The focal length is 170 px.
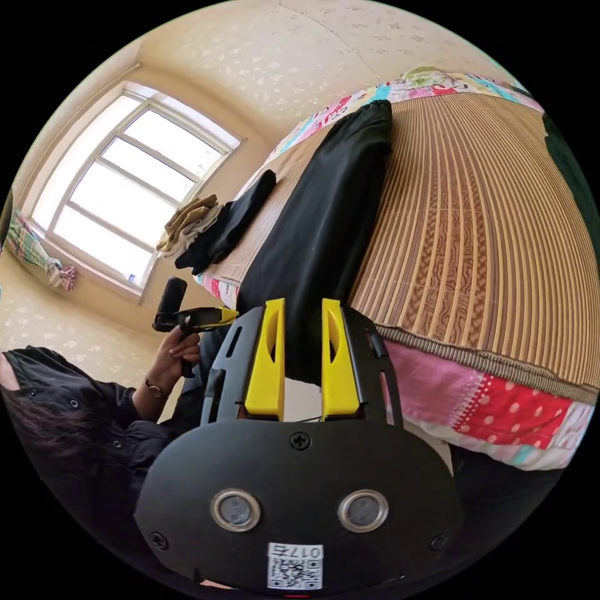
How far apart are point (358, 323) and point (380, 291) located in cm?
8.4

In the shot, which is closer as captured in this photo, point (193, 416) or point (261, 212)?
point (193, 416)

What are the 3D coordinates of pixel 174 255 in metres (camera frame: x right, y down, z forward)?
(-0.629, -0.249, 0.707)

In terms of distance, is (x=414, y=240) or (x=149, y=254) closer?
(x=414, y=240)

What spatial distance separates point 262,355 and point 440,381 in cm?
13.4

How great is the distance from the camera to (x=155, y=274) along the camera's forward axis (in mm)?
1235

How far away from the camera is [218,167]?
4.224 ft

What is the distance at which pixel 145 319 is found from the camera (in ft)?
4.151

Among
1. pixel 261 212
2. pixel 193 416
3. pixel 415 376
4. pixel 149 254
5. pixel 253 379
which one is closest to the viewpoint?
pixel 253 379

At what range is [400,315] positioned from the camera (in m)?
0.140

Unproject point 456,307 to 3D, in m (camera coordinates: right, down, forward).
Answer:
(0.126, 0.000, 0.110)

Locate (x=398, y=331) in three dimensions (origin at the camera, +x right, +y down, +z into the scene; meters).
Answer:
(0.083, 0.021, 0.136)

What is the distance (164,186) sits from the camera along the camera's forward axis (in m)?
1.199

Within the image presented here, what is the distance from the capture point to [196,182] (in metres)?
1.367

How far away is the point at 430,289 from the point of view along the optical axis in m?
0.130

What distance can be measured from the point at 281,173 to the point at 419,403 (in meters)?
0.833

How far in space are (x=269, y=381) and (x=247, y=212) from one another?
60.7 cm

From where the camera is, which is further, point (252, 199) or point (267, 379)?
point (252, 199)

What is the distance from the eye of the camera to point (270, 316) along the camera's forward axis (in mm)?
101

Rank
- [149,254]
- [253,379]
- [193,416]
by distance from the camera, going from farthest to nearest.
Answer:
[149,254]
[193,416]
[253,379]

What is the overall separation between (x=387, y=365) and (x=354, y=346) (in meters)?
0.018

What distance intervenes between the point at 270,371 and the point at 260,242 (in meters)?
0.395

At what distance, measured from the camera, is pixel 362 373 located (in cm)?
7.1
